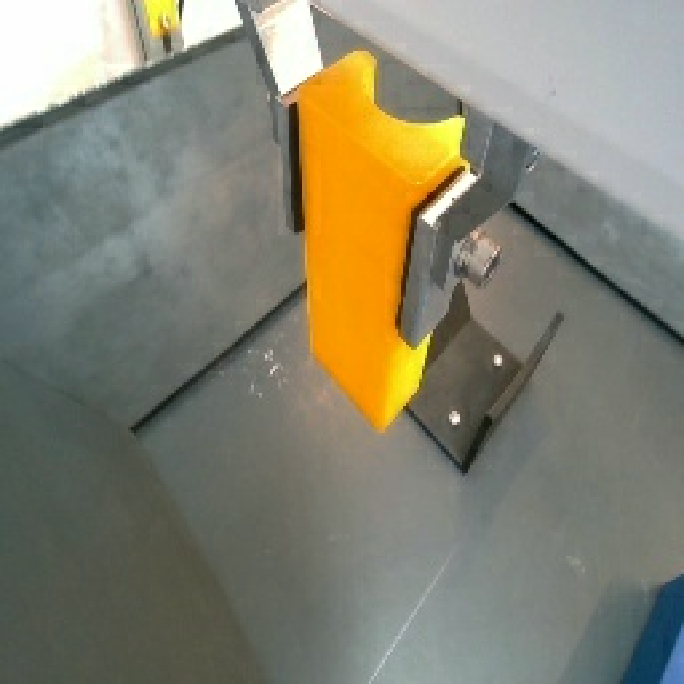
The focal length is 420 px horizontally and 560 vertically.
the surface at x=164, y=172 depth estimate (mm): 394
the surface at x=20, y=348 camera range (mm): 336
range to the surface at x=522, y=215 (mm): 557
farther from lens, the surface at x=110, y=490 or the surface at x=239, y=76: surface at x=239, y=76
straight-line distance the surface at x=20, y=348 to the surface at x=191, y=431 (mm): 145
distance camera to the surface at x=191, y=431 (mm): 388
